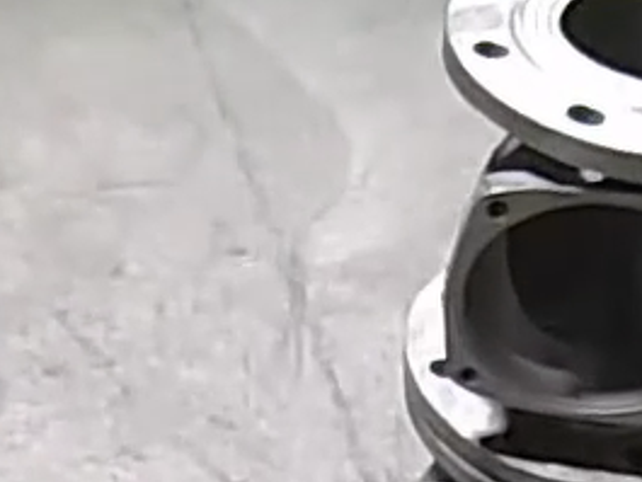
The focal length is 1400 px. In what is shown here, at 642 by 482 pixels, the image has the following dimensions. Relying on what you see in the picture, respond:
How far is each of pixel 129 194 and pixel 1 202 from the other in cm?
12.8

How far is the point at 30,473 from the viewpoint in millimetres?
1127

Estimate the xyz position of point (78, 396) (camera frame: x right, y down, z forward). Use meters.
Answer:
(-0.208, 0.133, 1.191)

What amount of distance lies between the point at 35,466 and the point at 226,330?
0.742ft

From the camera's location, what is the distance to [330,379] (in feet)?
4.05

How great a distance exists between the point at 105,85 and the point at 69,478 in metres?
0.57

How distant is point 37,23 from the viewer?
1.65m

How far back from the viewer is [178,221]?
138.0 cm

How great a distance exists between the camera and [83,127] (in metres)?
1.50

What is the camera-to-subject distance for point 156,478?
1129 millimetres

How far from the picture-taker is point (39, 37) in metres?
1.63

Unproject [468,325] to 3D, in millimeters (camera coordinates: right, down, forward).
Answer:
(79, 46, 754)

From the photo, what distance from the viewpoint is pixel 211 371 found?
1.23 meters

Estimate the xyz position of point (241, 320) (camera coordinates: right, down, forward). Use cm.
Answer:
(-7.4, 7.3, 128.0)

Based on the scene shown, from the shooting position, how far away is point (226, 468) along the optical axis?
1146 mm
